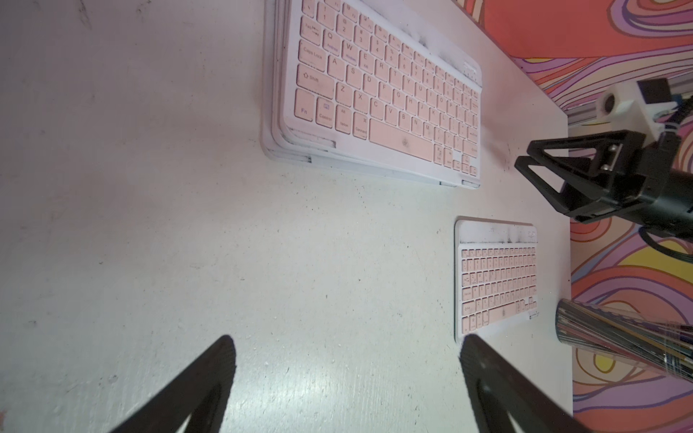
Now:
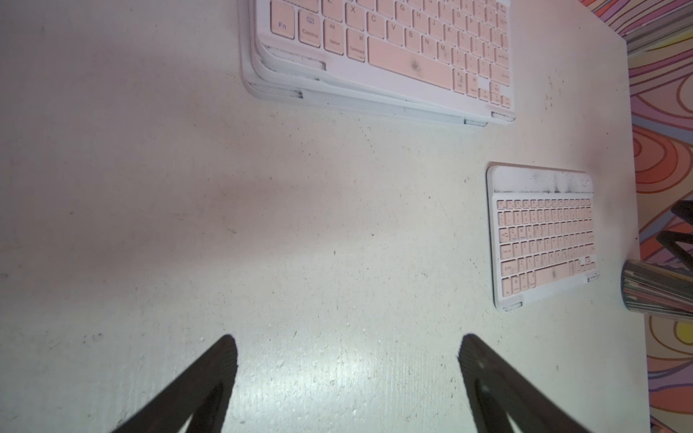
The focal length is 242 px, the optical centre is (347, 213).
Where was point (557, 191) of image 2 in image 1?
[509, 241]
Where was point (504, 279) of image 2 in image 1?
[463, 318]
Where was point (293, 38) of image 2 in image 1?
[312, 120]
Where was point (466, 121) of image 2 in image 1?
[441, 183]
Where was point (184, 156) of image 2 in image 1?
[205, 211]
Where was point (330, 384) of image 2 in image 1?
[314, 416]
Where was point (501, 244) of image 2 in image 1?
[463, 287]
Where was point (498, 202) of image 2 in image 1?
[463, 252]
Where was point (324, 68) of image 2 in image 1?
[334, 146]
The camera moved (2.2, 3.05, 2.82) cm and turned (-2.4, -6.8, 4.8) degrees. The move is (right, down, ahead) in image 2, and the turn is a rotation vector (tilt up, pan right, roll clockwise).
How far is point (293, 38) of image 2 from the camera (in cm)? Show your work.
In image 1: (312, 120)
Lens distortion: small, but non-square pixels can throw off triangulation
Estimated depth ≈ 14.7 cm
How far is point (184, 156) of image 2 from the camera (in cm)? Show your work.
In image 1: (205, 211)
Lens distortion: small
Corrected for the turn = (205, 211) rotated by (2.4, 6.8, -4.8) degrees = (241, 211)
Disparity in x = 241 − 184 = 57 px
Pixels from centre = 241 − 347 = -106 px
Depth = (focal length × move right − pixels from centre × move ahead) / disparity = (242 × 2.2 − (-106) × 2.82) / 57 = (532.4 − (-298.92)) / 57 = 831.32 / 57 = 14.6 cm
